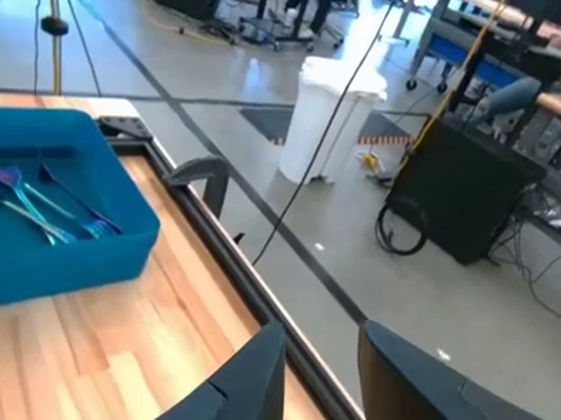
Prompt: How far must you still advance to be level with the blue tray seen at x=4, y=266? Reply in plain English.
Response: Depth-wise, along the approach, the blue tray seen at x=4, y=266 lies in front of the fingers by 25.6 cm.

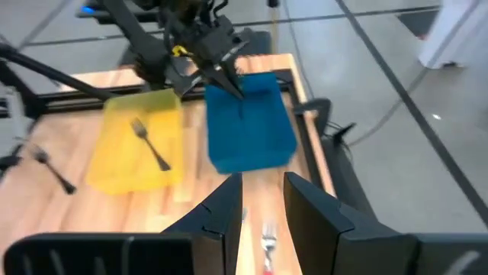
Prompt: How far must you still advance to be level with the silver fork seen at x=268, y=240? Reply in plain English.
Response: Depth-wise, along the approach, the silver fork seen at x=268, y=240 lies in front of the fingers by 26.8 cm.

